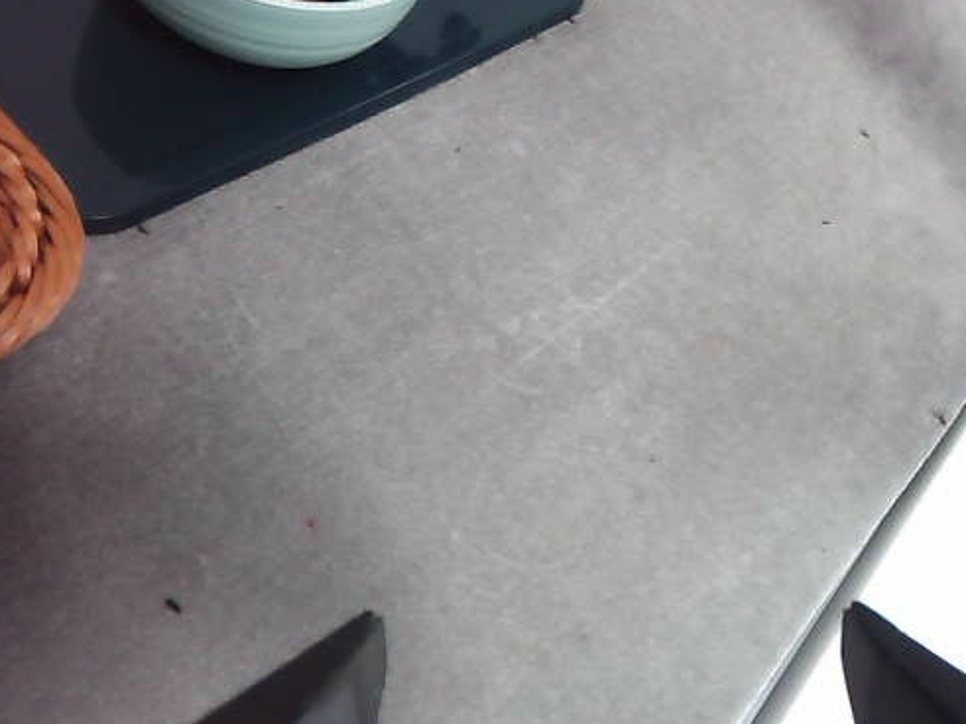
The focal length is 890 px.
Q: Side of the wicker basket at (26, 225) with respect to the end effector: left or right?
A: Left
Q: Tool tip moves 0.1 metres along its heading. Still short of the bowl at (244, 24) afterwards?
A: Yes
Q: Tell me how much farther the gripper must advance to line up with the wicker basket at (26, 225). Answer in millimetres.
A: 109 millimetres
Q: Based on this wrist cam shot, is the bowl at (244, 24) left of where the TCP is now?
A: Yes
